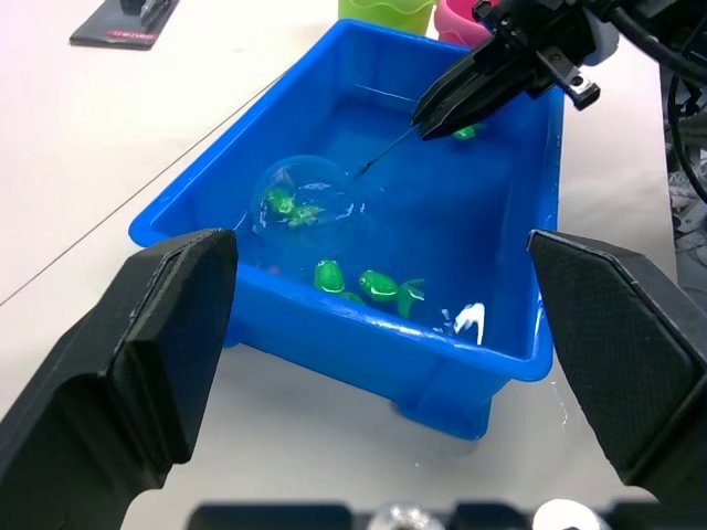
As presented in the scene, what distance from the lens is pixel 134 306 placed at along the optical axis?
0.202ft

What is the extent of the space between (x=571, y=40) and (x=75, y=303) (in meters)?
0.32

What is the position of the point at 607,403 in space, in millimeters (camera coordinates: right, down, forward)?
(43, 23, 71)

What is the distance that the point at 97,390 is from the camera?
0.06 m

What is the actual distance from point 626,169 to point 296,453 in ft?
1.22

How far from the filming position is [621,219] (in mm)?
339

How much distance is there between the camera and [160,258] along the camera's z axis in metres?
0.07

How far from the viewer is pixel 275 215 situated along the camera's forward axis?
0.27 meters

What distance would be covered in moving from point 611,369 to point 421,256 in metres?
0.20

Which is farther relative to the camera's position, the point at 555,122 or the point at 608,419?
the point at 555,122

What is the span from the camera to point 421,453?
0.21 m

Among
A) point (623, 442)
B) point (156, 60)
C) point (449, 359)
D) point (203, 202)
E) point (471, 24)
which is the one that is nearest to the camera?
point (623, 442)

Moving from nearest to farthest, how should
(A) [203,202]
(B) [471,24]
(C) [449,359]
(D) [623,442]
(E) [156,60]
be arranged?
(D) [623,442] < (C) [449,359] < (A) [203,202] < (B) [471,24] < (E) [156,60]

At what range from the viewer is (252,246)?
0.26 m

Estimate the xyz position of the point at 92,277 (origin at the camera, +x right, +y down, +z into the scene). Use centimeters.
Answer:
(-16.2, 0.8, 26.8)

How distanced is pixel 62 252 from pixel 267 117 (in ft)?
0.53

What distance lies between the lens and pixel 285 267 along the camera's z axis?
25.6 centimetres

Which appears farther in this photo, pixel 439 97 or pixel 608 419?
pixel 439 97

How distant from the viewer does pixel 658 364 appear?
6.0 cm

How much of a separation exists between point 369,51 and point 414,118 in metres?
0.09

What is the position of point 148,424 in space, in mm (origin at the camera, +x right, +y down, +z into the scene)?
(-29, 23, 62)

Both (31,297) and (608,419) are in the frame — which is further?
(31,297)

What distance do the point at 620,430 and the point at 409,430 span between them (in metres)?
0.16
